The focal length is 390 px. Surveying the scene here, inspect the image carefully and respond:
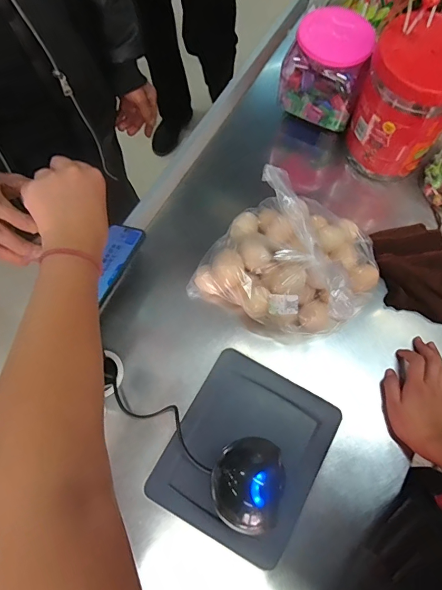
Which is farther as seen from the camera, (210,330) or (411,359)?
(210,330)

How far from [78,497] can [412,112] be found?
0.611 m

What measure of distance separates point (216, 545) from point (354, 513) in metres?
0.190

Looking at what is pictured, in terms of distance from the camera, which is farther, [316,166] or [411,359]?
[316,166]

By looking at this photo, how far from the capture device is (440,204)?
2.166ft

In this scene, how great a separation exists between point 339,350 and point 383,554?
26.7cm

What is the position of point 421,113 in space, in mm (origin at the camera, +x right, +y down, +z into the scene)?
(287, -260, 546)

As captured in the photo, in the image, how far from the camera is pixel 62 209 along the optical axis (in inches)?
15.35

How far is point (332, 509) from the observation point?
1.720 ft

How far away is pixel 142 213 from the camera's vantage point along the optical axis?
0.662m

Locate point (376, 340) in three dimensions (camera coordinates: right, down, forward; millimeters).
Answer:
(243, 71, 595)

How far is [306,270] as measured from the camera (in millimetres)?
551

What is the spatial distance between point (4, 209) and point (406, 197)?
24.82 inches

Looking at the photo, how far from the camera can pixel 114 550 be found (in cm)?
21.0

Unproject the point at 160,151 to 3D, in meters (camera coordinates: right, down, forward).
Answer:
(-0.261, -0.626, 1.747)

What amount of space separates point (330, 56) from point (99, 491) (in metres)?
0.623

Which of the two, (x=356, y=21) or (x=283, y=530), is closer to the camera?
(x=283, y=530)

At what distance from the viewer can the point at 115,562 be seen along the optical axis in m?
0.203

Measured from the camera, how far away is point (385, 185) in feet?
2.242

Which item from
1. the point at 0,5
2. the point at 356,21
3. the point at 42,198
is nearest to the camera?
the point at 42,198

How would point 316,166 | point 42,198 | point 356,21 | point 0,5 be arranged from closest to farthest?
point 42,198
point 0,5
point 356,21
point 316,166

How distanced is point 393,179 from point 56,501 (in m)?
0.687

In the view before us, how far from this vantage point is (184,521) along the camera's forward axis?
1.743ft
